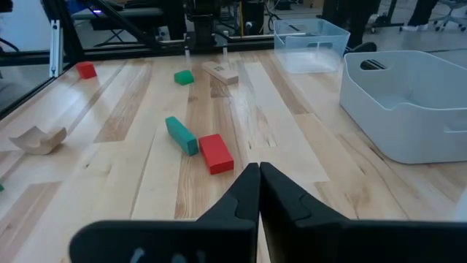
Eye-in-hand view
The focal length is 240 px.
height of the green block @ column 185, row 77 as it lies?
2 cm
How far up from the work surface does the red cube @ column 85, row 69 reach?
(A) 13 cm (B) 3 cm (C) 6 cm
(B)
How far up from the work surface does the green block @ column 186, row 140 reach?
2 cm
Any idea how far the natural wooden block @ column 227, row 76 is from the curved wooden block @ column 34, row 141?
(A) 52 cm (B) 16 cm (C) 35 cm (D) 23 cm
(C)
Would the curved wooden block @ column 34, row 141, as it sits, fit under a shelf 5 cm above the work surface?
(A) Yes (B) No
(A)
